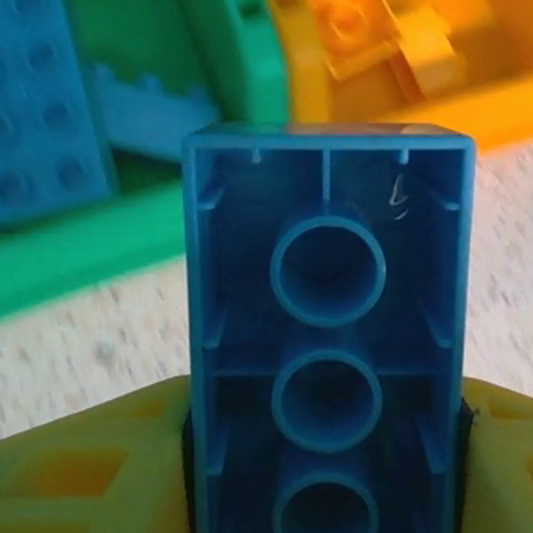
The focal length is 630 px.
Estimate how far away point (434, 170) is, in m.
0.078
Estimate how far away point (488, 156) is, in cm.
25.4
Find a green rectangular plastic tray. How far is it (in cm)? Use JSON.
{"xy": [180, 13], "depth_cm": 22.5}
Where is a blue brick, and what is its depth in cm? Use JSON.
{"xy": [328, 335], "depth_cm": 7.9}
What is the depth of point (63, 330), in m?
0.212
